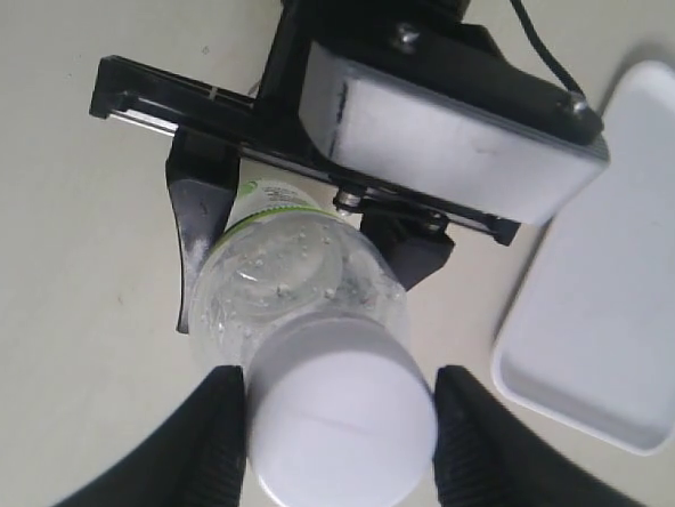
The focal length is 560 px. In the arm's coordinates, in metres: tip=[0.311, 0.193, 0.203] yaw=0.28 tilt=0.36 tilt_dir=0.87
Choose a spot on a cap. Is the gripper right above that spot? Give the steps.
Cap: pixel (342, 434)
Going straight down, the gripper lands at: (341, 410)
Error right in the picture ≈ -0.004 m
Error up in the picture ≈ 0.001 m
Picture right, in the arm's axes = (cos(yaw), sin(yaw)) = (cos(0.28), sin(0.28)) = (0.961, 0.276)
Picture up, in the arm's axes = (-sin(yaw), cos(yaw)) = (-0.276, 0.961)
Move = error right × picture right + error up × picture up = -0.004 × (0.961, 0.276) + 0.001 × (-0.276, 0.961) = (-0.004, 0.000) m
New position = tip + move = (0.311, 0.193) + (-0.004, 0.000) = (0.307, 0.193) m
Distance to move = √((-0.004)² + 0.000²) = 0.004 m
Lined up (within 0.02 m)? 0.004 < 0.02, so yes
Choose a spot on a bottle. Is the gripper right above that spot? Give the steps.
Bottle: pixel (299, 302)
Going straight down, the gripper lands at: (341, 410)
Error right in the picture ≈ -0.002 m
Error up in the picture ≈ 0.016 m
Picture right, in the arm's axes = (cos(yaw), sin(yaw)) = (cos(0.28), sin(0.28)) = (0.961, 0.276)
Picture up, in the arm's axes = (-sin(yaw), cos(yaw)) = (-0.276, 0.961)
Move = error right × picture right + error up × picture up = -0.002 × (0.961, 0.276) + 0.016 × (-0.276, 0.961) = (-0.006, 0.015) m
New position = tip + move = (0.311, 0.193) + (-0.006, 0.015) = (0.305, 0.208) m
Distance to move = √((-0.006)² + 0.015²) = 0.016 m
Lined up (within 0.02 m)? 0.016 < 0.02, so yes
